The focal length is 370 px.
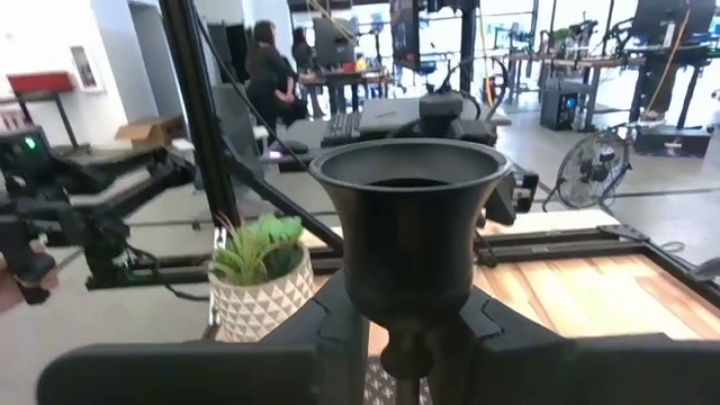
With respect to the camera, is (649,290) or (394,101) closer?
(649,290)

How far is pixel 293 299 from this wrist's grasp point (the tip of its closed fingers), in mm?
369

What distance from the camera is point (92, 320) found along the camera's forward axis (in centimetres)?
186.3

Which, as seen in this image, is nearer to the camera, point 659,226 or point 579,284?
point 579,284

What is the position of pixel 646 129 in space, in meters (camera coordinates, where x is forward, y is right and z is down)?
(3.645, 2.928, -0.760)

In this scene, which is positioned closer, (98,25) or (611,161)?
(611,161)

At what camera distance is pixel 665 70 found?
3600 mm

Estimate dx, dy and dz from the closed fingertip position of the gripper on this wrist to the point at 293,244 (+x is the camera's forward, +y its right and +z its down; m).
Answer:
(0.357, -0.092, 0.032)

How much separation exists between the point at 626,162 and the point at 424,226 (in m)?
3.06

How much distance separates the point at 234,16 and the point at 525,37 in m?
4.04

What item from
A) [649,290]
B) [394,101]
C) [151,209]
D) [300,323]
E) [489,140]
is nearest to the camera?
[300,323]

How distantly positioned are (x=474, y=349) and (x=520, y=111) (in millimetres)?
6126

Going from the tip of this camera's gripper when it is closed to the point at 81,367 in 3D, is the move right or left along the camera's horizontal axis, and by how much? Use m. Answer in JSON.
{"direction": "left", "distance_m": 0.037}

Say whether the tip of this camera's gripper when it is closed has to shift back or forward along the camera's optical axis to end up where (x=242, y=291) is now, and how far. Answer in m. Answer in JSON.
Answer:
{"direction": "forward", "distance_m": 0.318}

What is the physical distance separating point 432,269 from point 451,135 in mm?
424

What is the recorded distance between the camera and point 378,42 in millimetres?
3893

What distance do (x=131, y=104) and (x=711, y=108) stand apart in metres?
7.27

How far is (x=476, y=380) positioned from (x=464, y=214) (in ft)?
0.10

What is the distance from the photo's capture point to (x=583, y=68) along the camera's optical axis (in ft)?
14.65

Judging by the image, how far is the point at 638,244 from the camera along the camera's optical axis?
2.107ft

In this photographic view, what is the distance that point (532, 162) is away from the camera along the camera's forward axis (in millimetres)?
3571

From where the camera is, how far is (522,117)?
527.1 cm

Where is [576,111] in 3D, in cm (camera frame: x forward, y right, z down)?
(450.2, 273.8, -116.0)

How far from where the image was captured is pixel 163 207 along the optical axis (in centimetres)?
326.3

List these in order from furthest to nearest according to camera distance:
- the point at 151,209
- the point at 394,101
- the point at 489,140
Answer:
the point at 151,209, the point at 394,101, the point at 489,140

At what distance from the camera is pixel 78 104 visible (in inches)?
193.16

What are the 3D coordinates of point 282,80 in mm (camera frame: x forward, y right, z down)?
(3684, -749, -1262)
